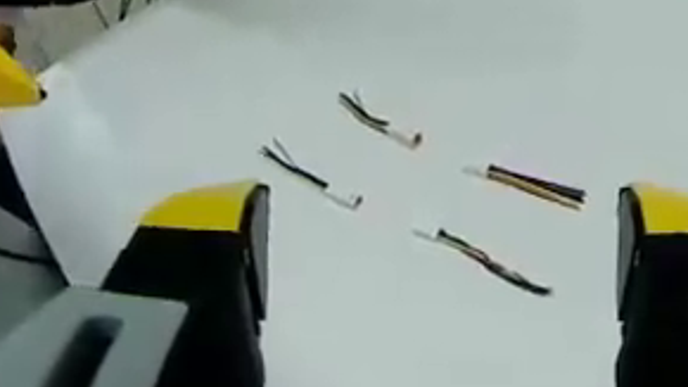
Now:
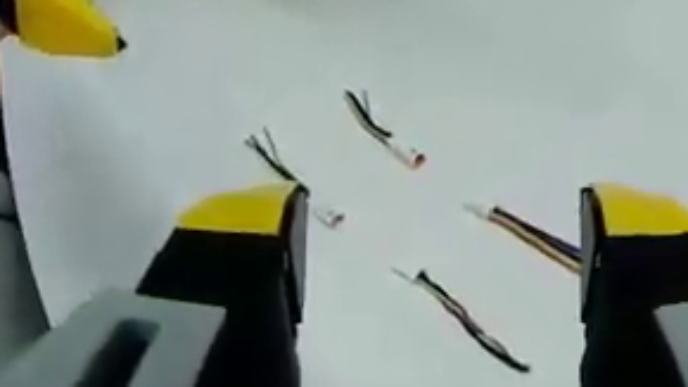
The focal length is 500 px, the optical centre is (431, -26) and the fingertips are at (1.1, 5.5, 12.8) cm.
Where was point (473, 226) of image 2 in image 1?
[476, 185]
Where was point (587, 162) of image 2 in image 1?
[570, 122]
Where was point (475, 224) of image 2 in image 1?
[477, 183]
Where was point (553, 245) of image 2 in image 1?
[550, 189]
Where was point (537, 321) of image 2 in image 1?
[548, 251]
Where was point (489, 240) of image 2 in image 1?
[493, 194]
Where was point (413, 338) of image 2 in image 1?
[436, 283]
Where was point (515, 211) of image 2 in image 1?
[507, 167]
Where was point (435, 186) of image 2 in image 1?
[435, 158]
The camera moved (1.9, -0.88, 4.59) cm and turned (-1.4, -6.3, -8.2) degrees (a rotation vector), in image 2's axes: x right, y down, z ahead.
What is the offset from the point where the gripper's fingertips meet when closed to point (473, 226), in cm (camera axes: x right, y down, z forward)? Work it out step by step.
In image 1: (476, 185)
Lens distortion: too large to triangulate
Depth ≈ 26.3 cm
Right of the camera ≈ 2.4 cm
Down from the camera ≈ 14.6 cm
From the fingertips = (right, down, depth) - fingertips = (2.4, 14.6, 26.3) - (1.1, 5.5, 12.8) = (1.3, 9.1, 13.5) cm
Between the fingers? no
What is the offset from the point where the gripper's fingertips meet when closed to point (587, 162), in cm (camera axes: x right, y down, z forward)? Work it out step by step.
In image 1: (570, 122)
Lens distortion: too large to triangulate
Depth ≈ 29.9 cm
Right of the camera ≈ 10.1 cm
Down from the camera ≈ 12.3 cm
From the fingertips = (right, down, depth) - fingertips = (10.1, 12.3, 29.9) - (1.1, 5.5, 12.8) = (9.0, 6.8, 17.1) cm
Between the fingers? no
